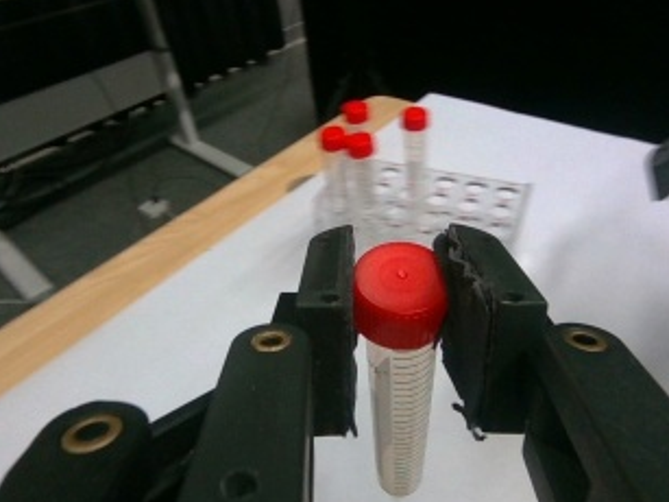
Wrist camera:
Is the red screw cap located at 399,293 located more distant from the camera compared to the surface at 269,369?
yes
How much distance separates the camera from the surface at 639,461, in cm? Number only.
5
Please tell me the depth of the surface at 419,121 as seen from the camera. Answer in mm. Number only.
344
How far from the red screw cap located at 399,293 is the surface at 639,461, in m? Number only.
0.04
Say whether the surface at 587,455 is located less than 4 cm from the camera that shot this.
no
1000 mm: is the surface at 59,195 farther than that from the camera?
yes
